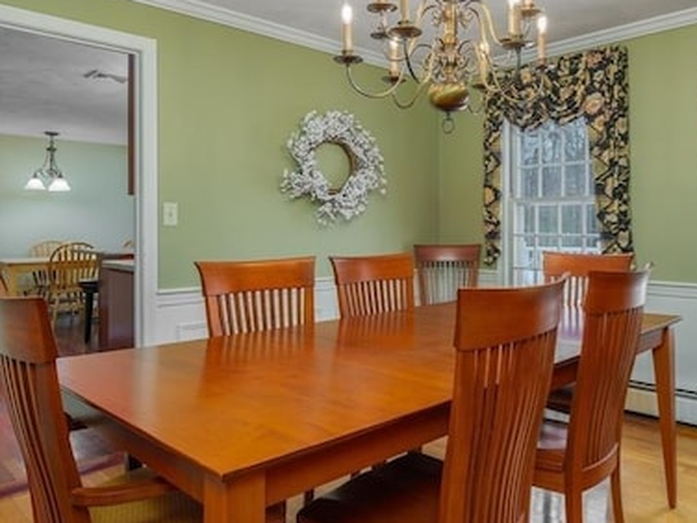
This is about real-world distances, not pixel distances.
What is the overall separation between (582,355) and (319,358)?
2.51ft

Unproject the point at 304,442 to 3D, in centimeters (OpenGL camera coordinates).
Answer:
(-7, -33, -112)

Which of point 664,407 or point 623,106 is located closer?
point 664,407

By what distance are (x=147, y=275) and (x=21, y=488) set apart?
1088mm

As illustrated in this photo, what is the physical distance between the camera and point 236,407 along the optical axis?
4.42 ft

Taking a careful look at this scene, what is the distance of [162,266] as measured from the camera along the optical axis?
332cm

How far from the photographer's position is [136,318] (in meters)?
3.32

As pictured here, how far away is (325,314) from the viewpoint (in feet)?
13.0

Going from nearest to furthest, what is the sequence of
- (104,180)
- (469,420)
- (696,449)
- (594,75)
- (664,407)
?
1. (469,420)
2. (664,407)
3. (696,449)
4. (594,75)
5. (104,180)

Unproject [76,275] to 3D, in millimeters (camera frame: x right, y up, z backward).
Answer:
(-2928, -127, -7001)

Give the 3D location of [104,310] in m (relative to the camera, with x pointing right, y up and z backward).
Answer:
(-1.77, -0.35, -4.70)

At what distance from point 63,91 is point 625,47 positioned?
4.74 metres

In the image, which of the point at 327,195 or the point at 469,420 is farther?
the point at 327,195

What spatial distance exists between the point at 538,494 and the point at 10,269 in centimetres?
620

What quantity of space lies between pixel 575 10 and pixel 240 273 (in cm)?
239

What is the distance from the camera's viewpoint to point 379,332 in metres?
2.14

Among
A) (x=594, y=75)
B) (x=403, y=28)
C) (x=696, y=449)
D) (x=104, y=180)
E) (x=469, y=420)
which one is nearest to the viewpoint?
(x=469, y=420)

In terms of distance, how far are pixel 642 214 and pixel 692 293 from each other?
22.0 inches

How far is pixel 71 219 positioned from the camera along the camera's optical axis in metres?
8.51

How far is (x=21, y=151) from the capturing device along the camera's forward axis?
8151mm

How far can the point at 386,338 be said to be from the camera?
80.2 inches

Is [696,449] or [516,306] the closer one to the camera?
[516,306]

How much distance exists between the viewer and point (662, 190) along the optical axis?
10.5 ft
